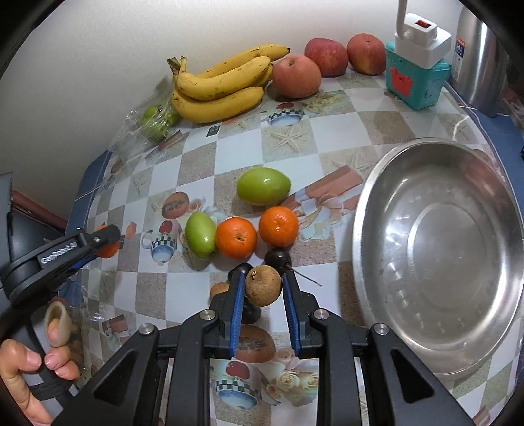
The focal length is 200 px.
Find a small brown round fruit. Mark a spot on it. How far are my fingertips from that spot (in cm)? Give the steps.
Where the fingertips would meet: pixel (262, 280), depth: about 12.9 cm
Small brown round fruit: pixel (262, 280), depth: about 11.9 cm
Forward = object depth - fingertip depth = 11.9 - 12.9 = -1.0 cm
Right of the fingertips: about 0.0 cm
Down from the fingertips: about -0.3 cm
Straight-line distance = sqrt(forward^2 + right^2 + down^2) = sqrt((-1.0)^2 + 0.0^2 + (-0.3)^2) = 1.0 cm
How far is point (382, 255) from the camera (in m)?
0.156
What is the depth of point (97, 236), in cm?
14.0
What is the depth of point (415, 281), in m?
0.139
